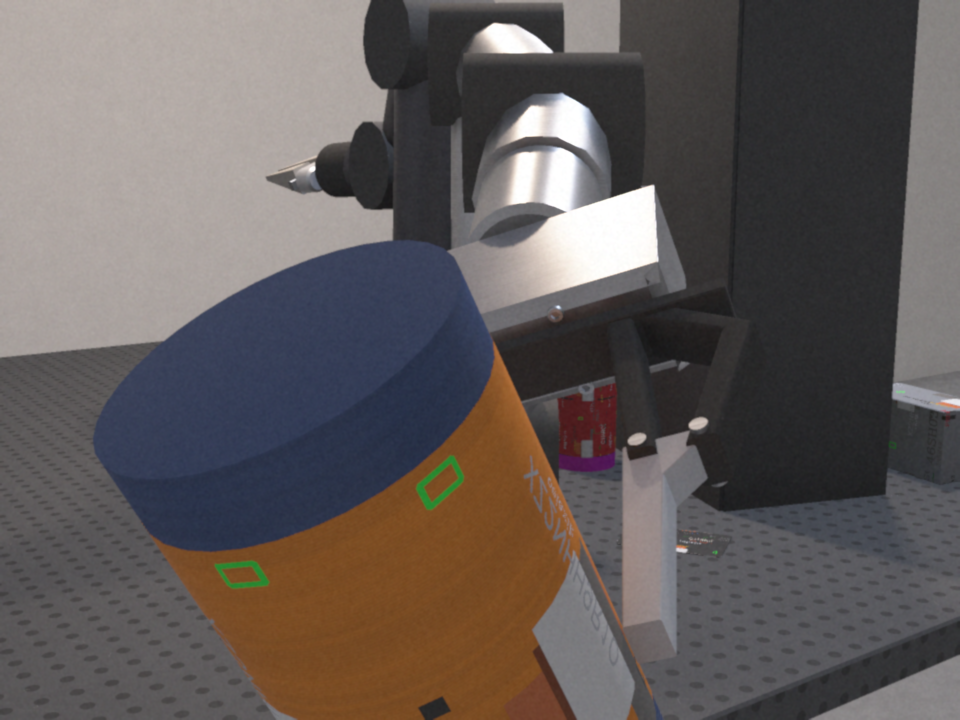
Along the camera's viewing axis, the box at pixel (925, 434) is 1.118 meters out.
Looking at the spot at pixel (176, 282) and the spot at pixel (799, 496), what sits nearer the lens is the spot at pixel (799, 496).
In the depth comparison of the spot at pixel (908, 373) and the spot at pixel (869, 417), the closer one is the spot at pixel (869, 417).
